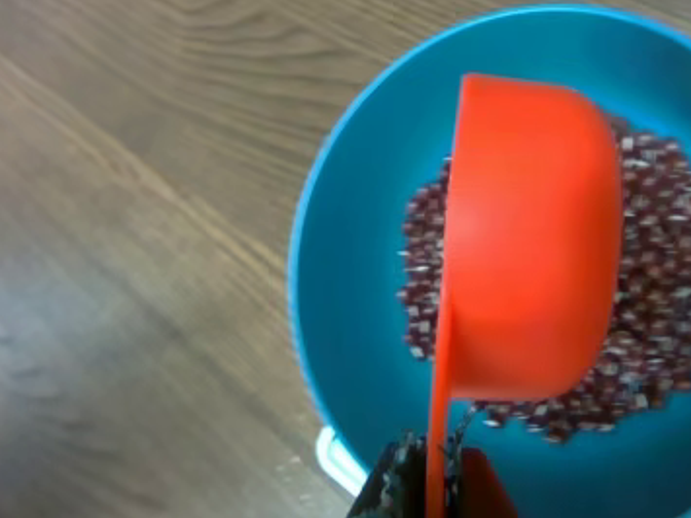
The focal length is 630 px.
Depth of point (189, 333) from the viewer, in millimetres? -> Looks like 396 millimetres.
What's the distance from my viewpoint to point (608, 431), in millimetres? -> It's about 221 millimetres away.
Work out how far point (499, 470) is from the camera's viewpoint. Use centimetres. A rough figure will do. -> Somewhere near 22 centimetres.
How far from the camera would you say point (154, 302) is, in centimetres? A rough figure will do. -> Somewhere near 41 centimetres.
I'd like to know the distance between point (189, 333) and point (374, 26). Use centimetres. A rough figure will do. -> I get 21 centimetres.
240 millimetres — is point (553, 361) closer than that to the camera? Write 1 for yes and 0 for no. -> 1
